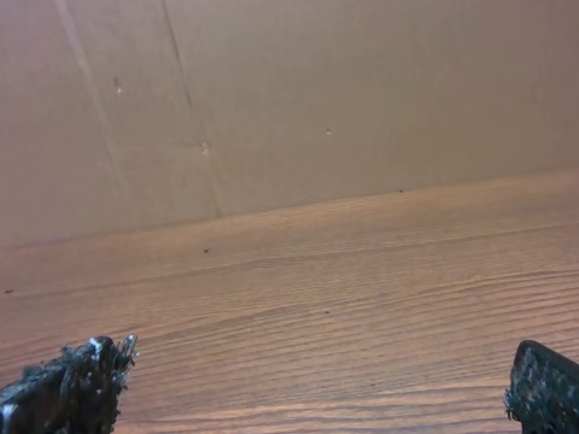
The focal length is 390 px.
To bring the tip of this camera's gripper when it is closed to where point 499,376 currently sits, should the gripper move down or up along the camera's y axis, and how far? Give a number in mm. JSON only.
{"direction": "down", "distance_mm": 86}

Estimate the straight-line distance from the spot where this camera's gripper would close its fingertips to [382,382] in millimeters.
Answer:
236

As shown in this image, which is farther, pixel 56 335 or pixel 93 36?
pixel 93 36

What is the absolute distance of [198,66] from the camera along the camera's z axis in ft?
1.853

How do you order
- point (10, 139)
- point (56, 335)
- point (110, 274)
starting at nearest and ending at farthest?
point (56, 335)
point (110, 274)
point (10, 139)

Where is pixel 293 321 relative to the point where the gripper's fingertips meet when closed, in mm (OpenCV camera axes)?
(-3, 69, 294)

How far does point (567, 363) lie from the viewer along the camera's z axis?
0.243ft

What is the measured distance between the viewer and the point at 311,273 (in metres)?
0.458

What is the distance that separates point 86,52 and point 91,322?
37.0 centimetres

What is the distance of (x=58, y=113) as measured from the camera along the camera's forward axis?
607 millimetres

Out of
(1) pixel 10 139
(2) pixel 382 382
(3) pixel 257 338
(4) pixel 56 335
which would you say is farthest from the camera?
(1) pixel 10 139

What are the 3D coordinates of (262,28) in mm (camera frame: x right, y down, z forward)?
(-36, -258, 536)

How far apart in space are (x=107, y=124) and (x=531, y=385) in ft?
2.109

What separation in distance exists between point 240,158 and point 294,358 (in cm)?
35.7

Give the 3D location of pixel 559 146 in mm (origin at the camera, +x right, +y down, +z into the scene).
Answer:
(421, -110, 572)

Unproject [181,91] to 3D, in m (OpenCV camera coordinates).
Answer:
(-0.155, -0.183, 0.581)

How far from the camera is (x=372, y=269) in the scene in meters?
0.441

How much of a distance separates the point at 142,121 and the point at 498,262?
52.3cm

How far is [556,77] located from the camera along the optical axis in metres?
0.530

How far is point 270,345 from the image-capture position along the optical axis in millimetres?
364

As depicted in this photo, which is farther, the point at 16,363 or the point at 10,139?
the point at 10,139

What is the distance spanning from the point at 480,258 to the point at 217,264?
0.321 metres

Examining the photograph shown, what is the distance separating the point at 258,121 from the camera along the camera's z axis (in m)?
0.591

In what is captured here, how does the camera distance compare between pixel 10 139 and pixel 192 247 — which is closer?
pixel 192 247

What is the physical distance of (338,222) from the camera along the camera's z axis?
1.837ft

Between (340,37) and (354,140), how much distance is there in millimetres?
146

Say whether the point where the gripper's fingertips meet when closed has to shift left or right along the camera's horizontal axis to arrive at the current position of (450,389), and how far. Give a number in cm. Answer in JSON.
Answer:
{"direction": "right", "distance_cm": 11.2}
